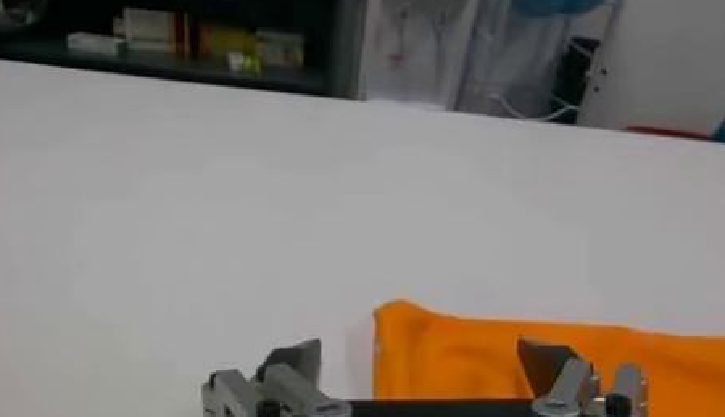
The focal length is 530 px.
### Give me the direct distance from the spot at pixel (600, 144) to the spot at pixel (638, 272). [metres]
0.220

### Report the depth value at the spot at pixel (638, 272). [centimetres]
31.3

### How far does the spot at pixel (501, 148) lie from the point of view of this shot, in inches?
17.8

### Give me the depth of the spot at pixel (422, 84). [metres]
1.540

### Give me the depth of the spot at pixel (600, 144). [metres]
0.498

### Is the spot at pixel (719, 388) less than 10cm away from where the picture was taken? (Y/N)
N

